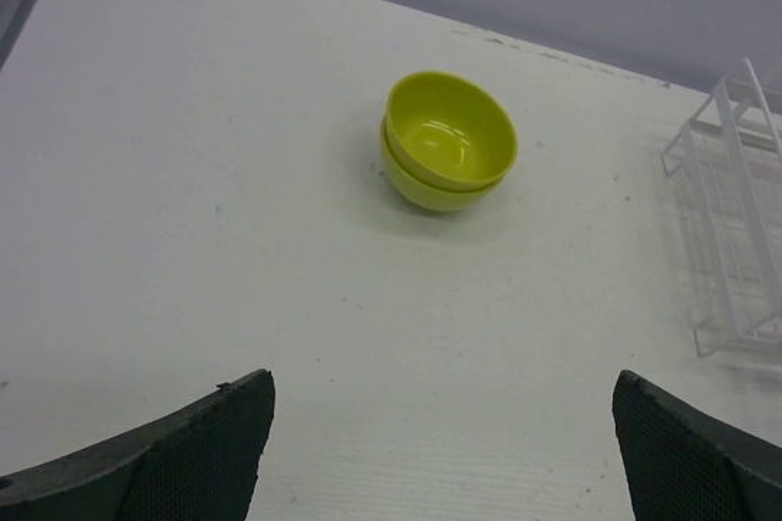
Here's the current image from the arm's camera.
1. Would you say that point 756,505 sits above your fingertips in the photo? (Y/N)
N.
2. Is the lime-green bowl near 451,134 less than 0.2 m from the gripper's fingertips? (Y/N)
N.
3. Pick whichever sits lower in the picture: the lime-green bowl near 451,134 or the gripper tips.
The gripper tips.
